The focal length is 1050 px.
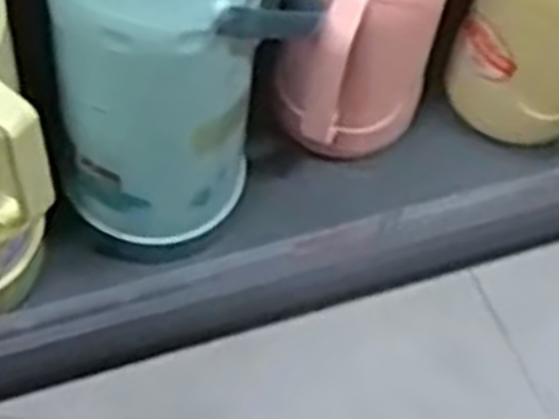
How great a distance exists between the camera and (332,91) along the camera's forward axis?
79.0 centimetres

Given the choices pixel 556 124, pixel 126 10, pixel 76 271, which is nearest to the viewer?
pixel 126 10

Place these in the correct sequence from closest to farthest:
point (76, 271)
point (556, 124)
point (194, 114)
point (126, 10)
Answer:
point (126, 10) < point (194, 114) < point (76, 271) < point (556, 124)

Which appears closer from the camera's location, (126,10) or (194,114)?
(126,10)

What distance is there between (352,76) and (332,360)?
0.29m

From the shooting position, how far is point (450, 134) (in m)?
0.95

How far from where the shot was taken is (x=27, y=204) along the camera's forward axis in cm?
66.8

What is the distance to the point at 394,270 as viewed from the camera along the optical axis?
972mm

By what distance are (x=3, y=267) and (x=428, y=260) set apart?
0.40 metres

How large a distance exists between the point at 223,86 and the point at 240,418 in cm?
36.4

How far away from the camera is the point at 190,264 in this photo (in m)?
0.85

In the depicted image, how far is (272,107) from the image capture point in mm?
865

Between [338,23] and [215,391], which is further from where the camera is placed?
[215,391]

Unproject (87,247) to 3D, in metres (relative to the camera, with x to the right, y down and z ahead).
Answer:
(-0.150, 0.030, 0.814)

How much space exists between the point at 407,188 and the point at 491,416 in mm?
220

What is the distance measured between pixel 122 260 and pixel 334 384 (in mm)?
252

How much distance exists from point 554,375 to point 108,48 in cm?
55.4

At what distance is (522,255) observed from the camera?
1043mm

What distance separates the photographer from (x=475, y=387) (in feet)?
3.23

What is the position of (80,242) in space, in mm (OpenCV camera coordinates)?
(-155, 25, 810)

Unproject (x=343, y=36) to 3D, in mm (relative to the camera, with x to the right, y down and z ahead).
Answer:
(45, -124, 753)

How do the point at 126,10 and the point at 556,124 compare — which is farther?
the point at 556,124

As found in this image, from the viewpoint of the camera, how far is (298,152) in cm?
90.9
